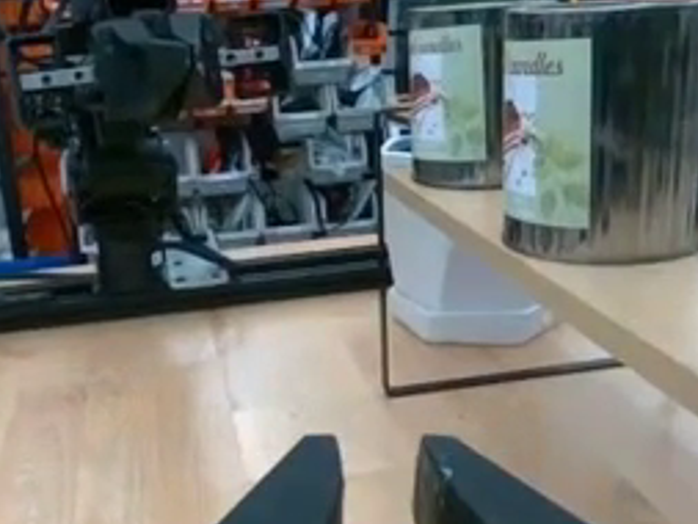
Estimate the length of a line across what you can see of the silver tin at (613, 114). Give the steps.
Physical size ≈ 8.9 cm
Edges: (612, 260), (615, 1)
Size in pixels = sqrt((615 - 612)^2 + (260 - 1)^2) = 259 px
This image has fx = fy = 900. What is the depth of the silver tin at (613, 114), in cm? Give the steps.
Distance from the camera = focal length * physical size / size in pixels = 900 * 8.9 / 259 = 30.9 cm
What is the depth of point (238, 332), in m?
0.712
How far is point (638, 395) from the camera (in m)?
0.551
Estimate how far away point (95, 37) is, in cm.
54.5
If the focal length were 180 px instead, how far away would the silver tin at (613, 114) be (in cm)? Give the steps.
Distance from the camera = focal length * physical size / size in pixels = 180 * 8.9 / 259 = 6.2 cm
